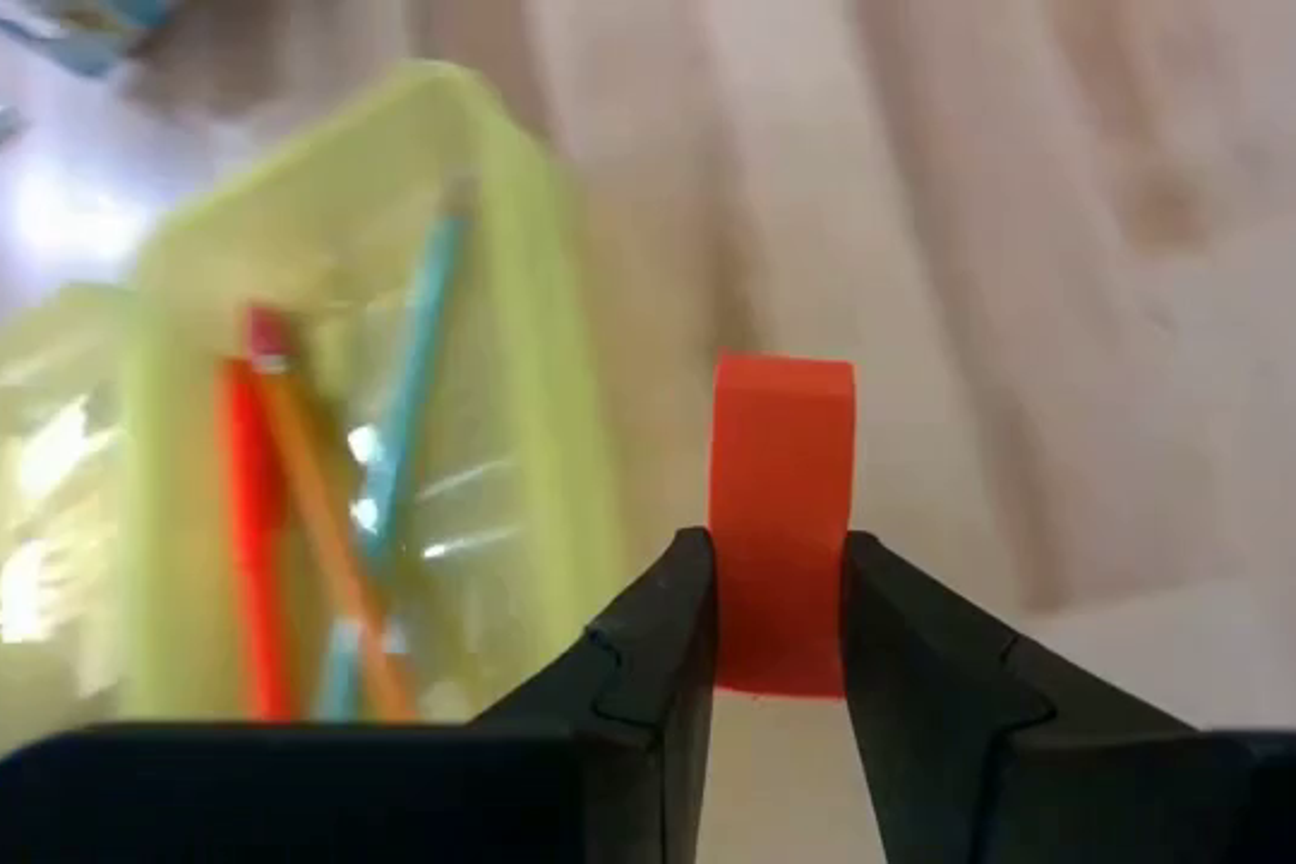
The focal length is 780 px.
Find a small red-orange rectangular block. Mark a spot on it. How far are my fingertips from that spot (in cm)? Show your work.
Where the fingertips would meet: at (790, 574), depth ≈ 11.0 cm
Small red-orange rectangular block: at (783, 522), depth ≈ 10.0 cm
Forward = object depth - fingertip depth = 10.0 - 11.0 = -1.0 cm
Right of the fingertips ≈ -0.2 cm
Down from the fingertips ≈ -0.8 cm
Straight-line distance = √(forward² + right² + down²) = √((-1.0)² + (-0.2)² + (-0.8)²) = 1.3 cm
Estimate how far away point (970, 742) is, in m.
0.065
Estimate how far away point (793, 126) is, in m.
0.199
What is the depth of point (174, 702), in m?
0.211
